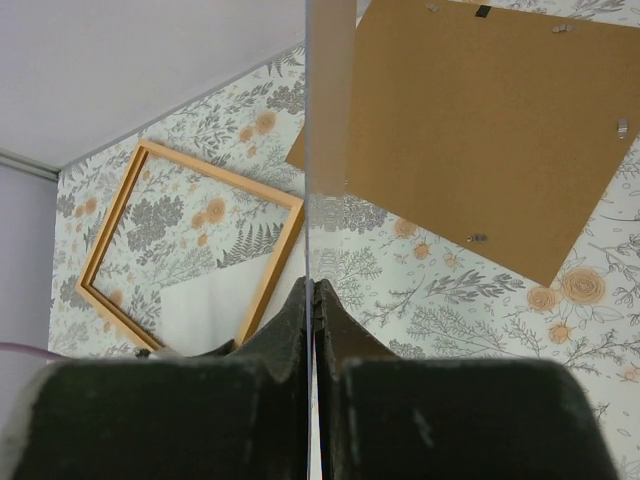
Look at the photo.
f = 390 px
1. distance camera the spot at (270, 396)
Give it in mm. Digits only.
43
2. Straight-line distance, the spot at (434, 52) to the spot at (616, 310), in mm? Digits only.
391
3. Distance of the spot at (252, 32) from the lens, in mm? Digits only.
642
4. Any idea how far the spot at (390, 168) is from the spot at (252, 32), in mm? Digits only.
337
